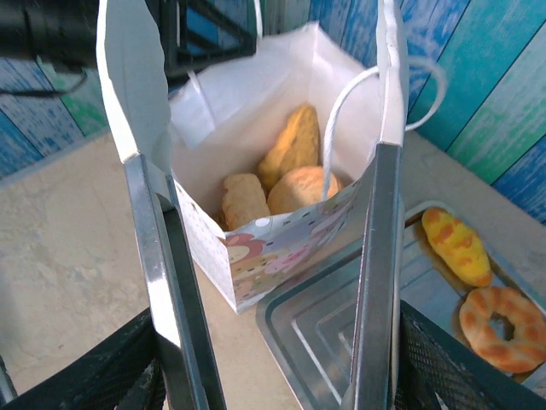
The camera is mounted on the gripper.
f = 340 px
### Quick question: up or down in the image to get the gripper closer to the grey tray at pixel (305, 318)?
down

### gripper goes 34 cm forward, fingertips past the grey tray at pixel (305, 318)? (Y/N)
Y

### Would moving the round bun at pixel (518, 354) left or right bring it to the horizontal centre of the image?
left

### Which way along the left-right axis of the frame is the hand from the grey tray at pixel (305, 318)?
left

### Quick check: if the gripper pushes 9 cm straight ahead, do the fingertips go beyond the round bun at pixel (518, 354)? (Y/N)
N

### To move away from the round bun at pixel (518, 354), should the gripper go up or down in the image?
up

